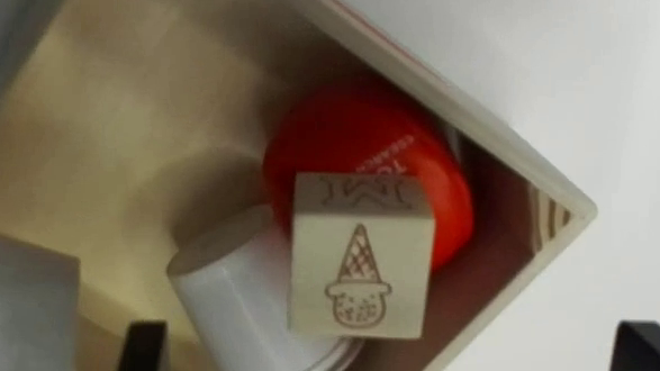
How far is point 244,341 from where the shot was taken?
0.684 feet

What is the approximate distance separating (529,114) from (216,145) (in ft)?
0.296

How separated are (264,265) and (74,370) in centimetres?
7.1

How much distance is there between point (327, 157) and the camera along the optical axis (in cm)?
18.9

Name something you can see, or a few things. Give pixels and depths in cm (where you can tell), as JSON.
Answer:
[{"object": "open-topped wooden box", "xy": [449, 93]}, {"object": "white cup", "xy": [242, 318], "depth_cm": 20.7}, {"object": "pale wooden block", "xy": [360, 284], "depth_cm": 18.2}]

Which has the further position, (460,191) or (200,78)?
(200,78)

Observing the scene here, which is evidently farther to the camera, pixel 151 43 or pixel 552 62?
pixel 552 62

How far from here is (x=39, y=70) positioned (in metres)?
0.213

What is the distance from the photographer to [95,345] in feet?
0.781

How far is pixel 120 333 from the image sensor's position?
9.83 inches

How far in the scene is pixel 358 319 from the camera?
18.6cm

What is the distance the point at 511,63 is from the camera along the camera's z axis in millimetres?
241

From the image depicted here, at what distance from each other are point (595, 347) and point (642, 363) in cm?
14.2

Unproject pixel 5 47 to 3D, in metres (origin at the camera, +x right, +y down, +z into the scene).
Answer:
(-0.087, -0.037, 0.216)

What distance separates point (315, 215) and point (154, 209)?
77 mm

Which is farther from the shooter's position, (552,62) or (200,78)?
(552,62)

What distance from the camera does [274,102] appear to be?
22.7 centimetres

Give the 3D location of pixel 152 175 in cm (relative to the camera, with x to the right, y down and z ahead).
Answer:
(-5.1, -0.3, 23.1)
